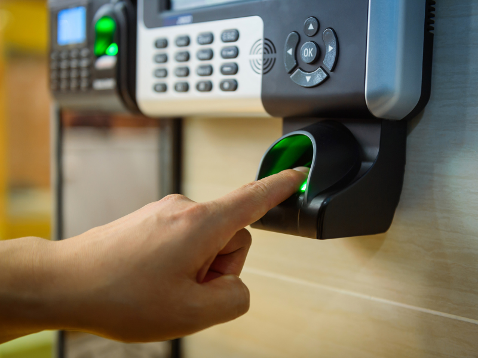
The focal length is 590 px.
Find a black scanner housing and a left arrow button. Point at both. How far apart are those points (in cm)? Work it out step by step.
Black scanner housing: pixel (340, 179), depth ~ 30.2 cm
Left arrow button: pixel (291, 51), depth ~ 31.7 cm
Gap across the image ~ 7.3 cm
Depth gap = 31.7 - 30.2 = 1.5 cm
Distance = sqrt(gap across the image**2 + depth gap**2) = sqrt(7.3**2 + 1.5**2) = 7.5 cm
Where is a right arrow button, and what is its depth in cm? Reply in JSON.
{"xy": [330, 48], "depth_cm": 30.1}
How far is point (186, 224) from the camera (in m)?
0.269
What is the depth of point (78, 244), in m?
0.277
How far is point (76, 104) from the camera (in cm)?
44.7
